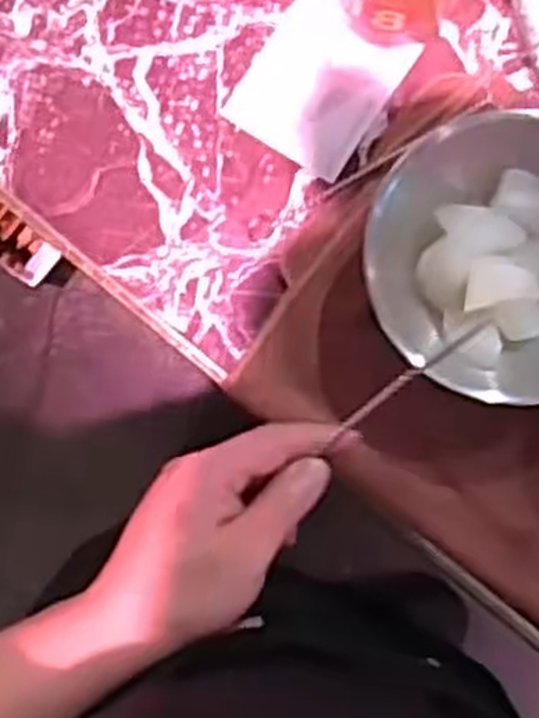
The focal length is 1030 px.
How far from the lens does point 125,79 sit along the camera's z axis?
0.605 metres

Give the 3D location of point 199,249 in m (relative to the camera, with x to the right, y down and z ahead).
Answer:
(-0.041, -0.065, 0.601)

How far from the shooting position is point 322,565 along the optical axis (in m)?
1.440

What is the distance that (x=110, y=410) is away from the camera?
54.92 inches

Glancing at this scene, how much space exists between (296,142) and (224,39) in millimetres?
77

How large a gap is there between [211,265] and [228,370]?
2.43 inches

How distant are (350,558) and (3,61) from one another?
0.985 meters

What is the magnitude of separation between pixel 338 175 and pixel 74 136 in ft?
0.527

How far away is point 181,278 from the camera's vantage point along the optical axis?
1.978 feet

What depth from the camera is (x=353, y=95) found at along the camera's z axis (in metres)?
0.597

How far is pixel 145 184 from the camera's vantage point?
60.3cm

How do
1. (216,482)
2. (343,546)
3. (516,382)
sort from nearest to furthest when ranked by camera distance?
(216,482) < (516,382) < (343,546)

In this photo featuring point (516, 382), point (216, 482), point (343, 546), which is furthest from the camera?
point (343, 546)

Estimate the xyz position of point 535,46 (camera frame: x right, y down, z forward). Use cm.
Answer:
(15.5, -18.1, 58.8)

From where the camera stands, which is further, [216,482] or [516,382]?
[516,382]

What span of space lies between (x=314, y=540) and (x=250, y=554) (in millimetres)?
961

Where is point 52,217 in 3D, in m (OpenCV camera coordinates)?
(-0.131, -0.085, 0.608)

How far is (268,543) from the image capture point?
0.492m

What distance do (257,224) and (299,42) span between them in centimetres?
11.2

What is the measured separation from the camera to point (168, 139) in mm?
604

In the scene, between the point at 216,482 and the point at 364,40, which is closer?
the point at 216,482

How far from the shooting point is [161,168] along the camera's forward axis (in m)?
0.603

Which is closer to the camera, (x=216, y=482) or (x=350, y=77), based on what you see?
(x=216, y=482)
